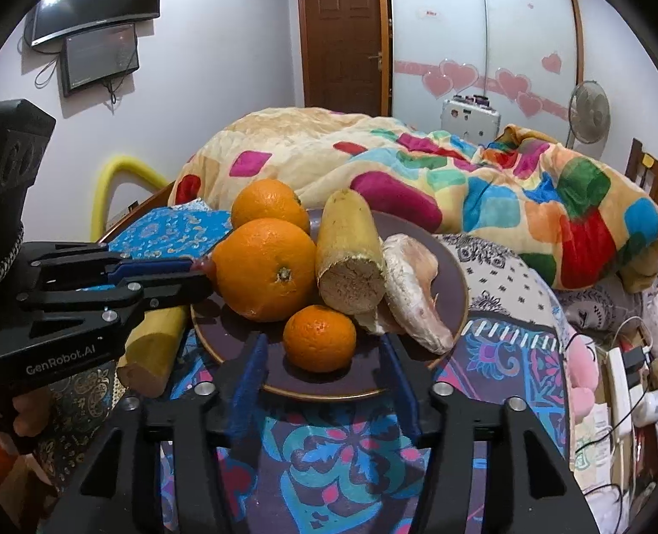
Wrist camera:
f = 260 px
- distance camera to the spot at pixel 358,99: 217 centimetres.
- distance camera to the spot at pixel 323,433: 11 centimetres.
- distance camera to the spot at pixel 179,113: 114 centimetres.
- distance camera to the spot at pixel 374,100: 212 centimetres.
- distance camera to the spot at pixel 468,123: 123 centimetres.
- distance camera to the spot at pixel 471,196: 42 centimetres.
